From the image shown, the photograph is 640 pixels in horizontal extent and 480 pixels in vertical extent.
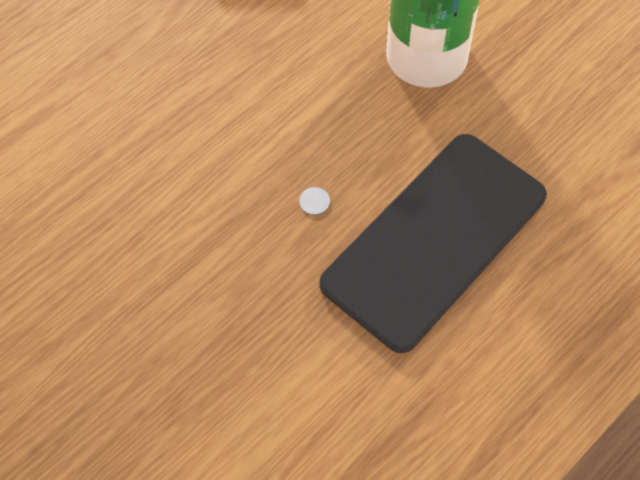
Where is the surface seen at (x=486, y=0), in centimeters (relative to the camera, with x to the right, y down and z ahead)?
(12.6, -18.1, 73.3)

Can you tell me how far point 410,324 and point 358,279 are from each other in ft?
0.15

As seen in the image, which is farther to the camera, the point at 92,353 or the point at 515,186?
the point at 515,186

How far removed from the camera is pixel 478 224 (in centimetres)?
63.8

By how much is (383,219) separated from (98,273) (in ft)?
0.63

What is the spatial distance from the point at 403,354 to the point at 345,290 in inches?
2.15

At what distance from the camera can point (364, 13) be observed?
2.393 ft

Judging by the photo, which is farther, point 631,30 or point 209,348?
point 631,30

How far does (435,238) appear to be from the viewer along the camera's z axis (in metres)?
0.63

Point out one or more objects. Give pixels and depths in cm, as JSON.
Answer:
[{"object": "coin", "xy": [314, 201], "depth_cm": 65.5}]

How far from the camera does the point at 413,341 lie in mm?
602

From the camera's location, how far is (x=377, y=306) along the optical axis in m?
0.61

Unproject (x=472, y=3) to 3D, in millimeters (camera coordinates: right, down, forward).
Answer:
(99, -154, 631)

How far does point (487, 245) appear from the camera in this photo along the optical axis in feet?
2.07

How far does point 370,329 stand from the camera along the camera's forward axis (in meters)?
0.61

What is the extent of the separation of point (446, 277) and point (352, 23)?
22.1cm

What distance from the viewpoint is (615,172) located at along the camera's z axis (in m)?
0.66

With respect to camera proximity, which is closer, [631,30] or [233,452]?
[233,452]
